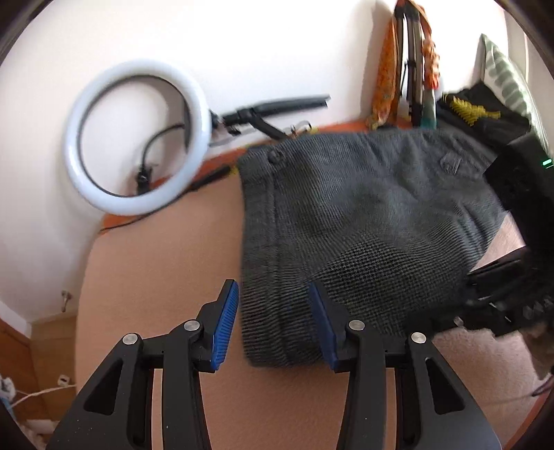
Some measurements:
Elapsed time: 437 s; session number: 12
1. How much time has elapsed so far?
The elapsed time is 437 s.
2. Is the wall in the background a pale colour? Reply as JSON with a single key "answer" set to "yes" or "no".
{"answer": "yes"}
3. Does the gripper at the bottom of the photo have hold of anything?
It doesn't appear to be gripping anything; its black fingers are open over the fabric.
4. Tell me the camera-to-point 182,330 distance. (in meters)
0.071
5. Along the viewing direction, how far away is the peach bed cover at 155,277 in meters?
0.213
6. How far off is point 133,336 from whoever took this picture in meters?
0.063
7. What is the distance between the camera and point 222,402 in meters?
0.120
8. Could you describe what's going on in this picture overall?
A dark grey quilted cover lies partly bunched up on a flat surface covered in peach fabric, with black gripper fingers reaching in from the bottom. Another black mechanical part comes in from the right edge. Behind the surface are a pale wall and a white ring light on a black stand.
